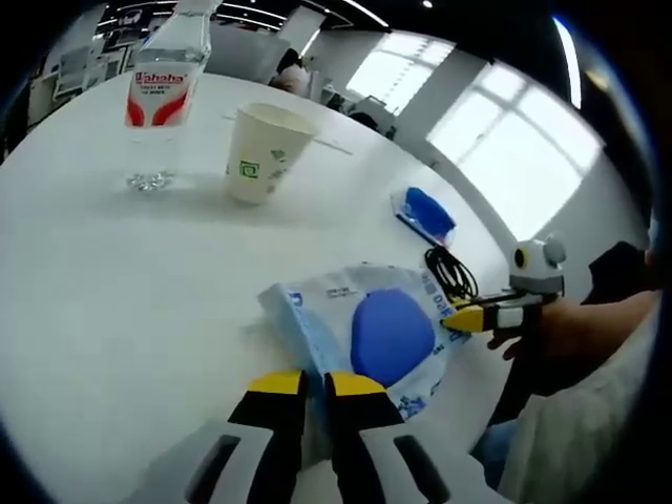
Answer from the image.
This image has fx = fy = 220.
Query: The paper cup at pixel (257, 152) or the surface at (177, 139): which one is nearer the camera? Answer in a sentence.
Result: For the paper cup at pixel (257, 152) versus the surface at (177, 139), closer to the camera is the paper cup at pixel (257, 152).
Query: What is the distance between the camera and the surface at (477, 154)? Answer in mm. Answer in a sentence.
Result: Along the camera's viewing axis, the surface at (477, 154) is 1884 millimetres out.
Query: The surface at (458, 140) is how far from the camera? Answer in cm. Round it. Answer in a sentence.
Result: The surface at (458, 140) has a depth from the camera of 205 centimetres.
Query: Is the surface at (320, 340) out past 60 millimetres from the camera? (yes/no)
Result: yes
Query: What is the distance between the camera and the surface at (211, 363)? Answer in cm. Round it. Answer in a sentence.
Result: The surface at (211, 363) has a depth from the camera of 10 centimetres.
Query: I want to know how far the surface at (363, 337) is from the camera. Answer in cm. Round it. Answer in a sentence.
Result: The distance from the camera to the surface at (363, 337) is 14 centimetres.
